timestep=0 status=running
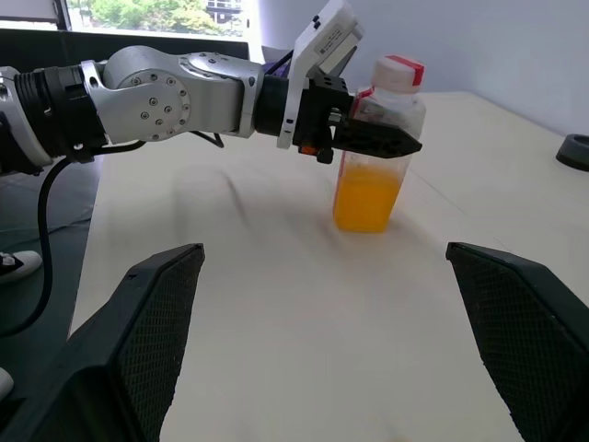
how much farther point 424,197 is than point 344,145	14.1 cm
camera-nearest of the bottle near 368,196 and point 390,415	point 390,415
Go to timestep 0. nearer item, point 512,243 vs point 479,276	point 479,276
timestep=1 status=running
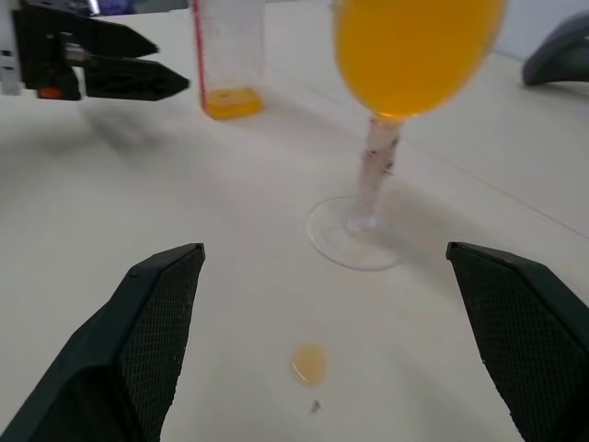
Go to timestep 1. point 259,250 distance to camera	22.6 cm
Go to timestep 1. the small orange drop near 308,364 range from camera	17.5 cm
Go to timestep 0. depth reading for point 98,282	29.3 cm
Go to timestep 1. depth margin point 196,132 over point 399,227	7.7 cm
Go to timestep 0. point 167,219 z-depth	36.8 cm
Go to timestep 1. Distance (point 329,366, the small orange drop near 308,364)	1.0 cm
